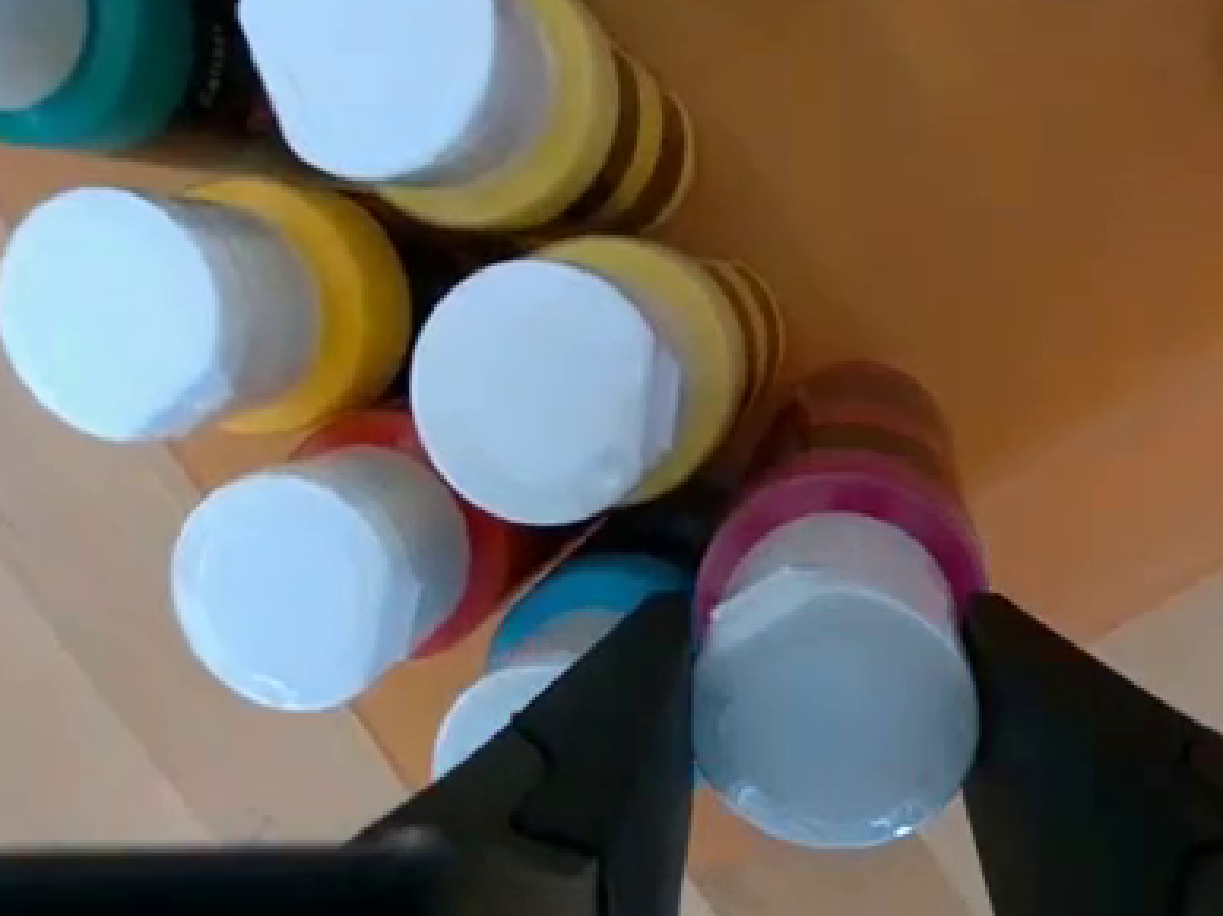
To fix the centring error on the small magenta paint bottle at (841, 578), should the camera be rotated right or left?
(1) right
(2) left
(1)

If you faced the camera, which of your ears, right or left, would be farther from the small magenta paint bottle at (841, 578)?
(1) left
(2) right
(2)

Compared with the left side of the image, does the right side show less or more of the white cap at (318, 549)?
(1) more
(2) less
(2)

